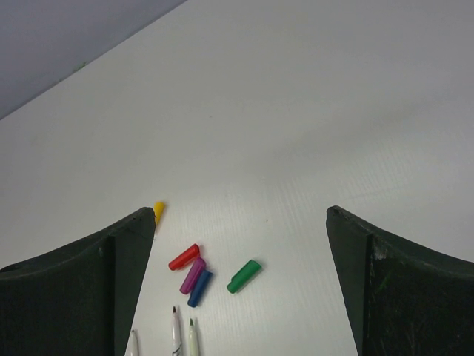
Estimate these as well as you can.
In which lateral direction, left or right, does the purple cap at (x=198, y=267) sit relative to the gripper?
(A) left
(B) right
A

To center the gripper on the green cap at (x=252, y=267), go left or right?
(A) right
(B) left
A

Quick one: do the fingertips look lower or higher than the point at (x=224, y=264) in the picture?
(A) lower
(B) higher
B

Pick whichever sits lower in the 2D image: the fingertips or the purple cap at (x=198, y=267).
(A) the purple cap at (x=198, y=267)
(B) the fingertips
A

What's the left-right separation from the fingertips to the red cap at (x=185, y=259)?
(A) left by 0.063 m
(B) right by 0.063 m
A

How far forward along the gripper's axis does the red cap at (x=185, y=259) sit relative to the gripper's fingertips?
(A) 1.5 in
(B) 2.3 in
B

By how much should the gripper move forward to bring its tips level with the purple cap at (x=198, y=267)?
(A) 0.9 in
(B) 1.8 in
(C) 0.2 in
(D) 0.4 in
B

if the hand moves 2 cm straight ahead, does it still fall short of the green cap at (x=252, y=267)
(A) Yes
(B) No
A

